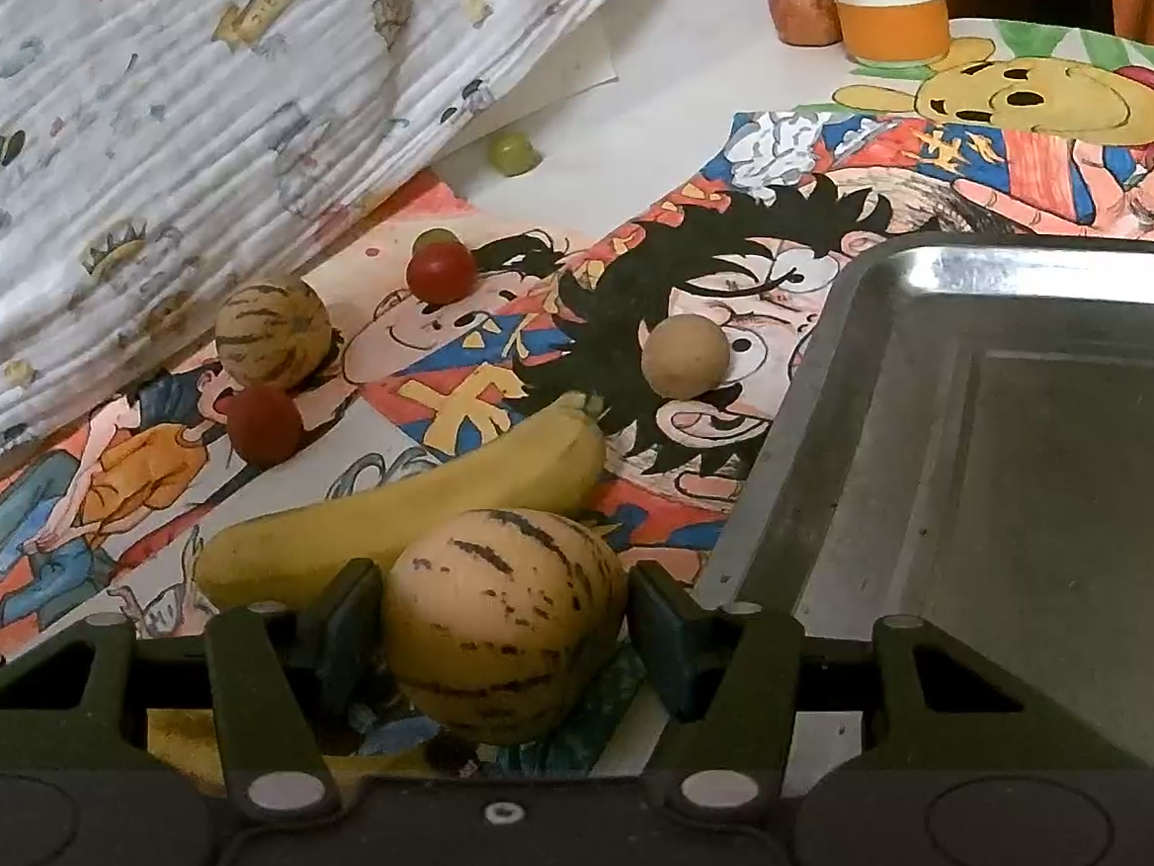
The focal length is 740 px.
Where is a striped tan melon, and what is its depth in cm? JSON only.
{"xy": [274, 327], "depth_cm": 30.0}
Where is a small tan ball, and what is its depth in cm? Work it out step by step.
Pixel: (685, 358)
Edge pixels: (641, 357), (729, 357)
Size in the image = 729 - 641 = 88 px
Real size: about 2.8 cm
Distance = focal length * real size / size in the image = 740 * 2.8 / 88 = 23.5 cm
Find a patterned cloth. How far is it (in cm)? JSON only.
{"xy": [81, 19], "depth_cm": 26.0}
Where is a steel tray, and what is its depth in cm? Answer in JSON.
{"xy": [1030, 448], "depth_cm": 16.3}
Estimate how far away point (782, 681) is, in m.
0.072
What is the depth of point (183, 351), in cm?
36.4
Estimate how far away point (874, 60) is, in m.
0.410
